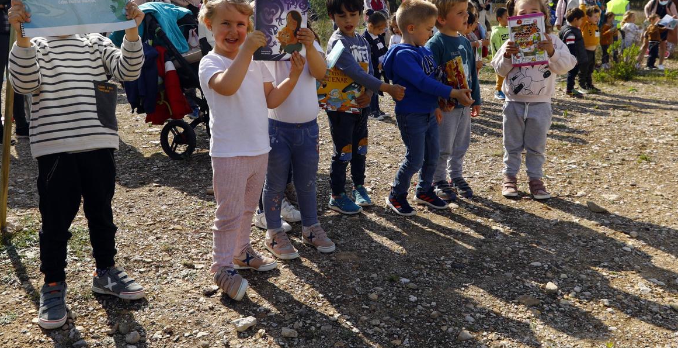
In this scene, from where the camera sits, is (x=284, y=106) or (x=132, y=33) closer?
(x=132, y=33)

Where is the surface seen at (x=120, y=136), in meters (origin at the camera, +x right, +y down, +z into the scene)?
(-2.81, -0.48, 7.82)

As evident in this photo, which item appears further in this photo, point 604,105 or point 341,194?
point 604,105

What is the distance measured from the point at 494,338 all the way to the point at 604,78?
34.4 ft

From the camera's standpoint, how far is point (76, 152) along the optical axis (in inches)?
126

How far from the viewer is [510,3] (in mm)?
9475

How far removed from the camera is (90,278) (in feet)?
12.6

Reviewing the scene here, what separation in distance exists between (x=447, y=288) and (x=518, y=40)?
2.43 meters

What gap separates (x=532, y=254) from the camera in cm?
440

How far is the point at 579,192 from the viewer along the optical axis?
582 centimetres

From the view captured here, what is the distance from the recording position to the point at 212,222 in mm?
4977

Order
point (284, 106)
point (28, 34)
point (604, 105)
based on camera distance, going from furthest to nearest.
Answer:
1. point (604, 105)
2. point (284, 106)
3. point (28, 34)

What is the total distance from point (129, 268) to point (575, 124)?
673cm

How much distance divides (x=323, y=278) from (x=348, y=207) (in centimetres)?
123

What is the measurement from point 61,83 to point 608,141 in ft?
21.7

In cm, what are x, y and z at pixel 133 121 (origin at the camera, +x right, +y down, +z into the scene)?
(-293, -74, 868)

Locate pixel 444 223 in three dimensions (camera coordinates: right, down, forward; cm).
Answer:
(87, 41, 503)

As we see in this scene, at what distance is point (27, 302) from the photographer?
11.6ft

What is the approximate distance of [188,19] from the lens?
6680 millimetres

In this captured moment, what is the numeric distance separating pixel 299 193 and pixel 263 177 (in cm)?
73

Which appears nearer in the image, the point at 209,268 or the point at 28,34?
the point at 28,34

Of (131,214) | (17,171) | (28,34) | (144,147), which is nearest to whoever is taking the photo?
(28,34)

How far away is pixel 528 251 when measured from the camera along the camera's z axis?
14.7 feet
